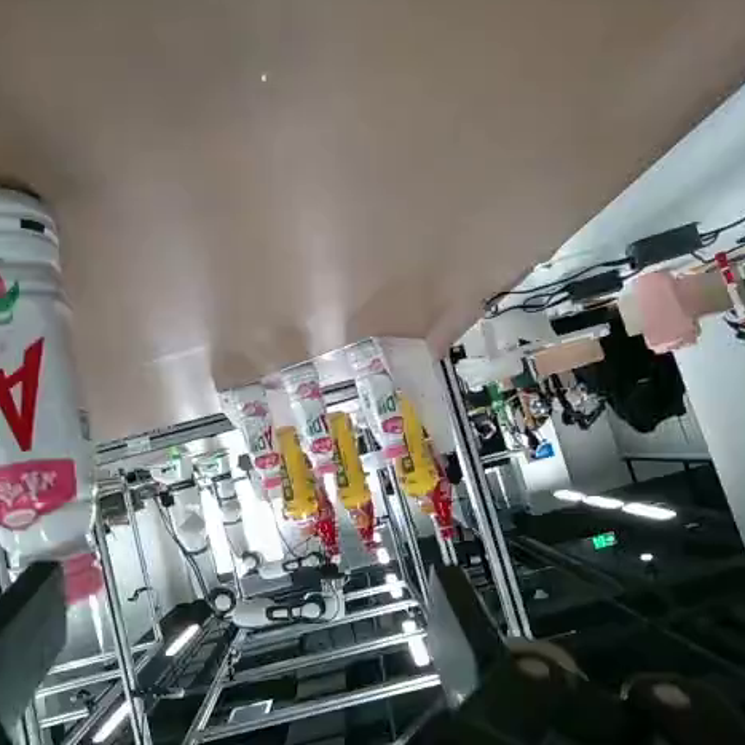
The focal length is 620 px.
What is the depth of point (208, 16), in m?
0.224
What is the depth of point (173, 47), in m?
0.235
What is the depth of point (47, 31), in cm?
21.2
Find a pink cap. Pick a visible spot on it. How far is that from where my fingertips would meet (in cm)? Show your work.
Where the fingertips would meet: at (250, 571), depth ≈ 15.6 cm
Pink cap: at (83, 578), depth ≈ 28.7 cm
Ahead = object depth - fingertip depth = 28.7 - 15.6 = 13.1 cm
Right of the fingertips ≈ -8.5 cm
Down from the fingertips ≈ 4.6 cm
Straight-line distance = sqrt(ahead^2 + right^2 + down^2) = sqrt(13.1^2 + (-8.5)^2 + 4.6^2) = 16.3 cm
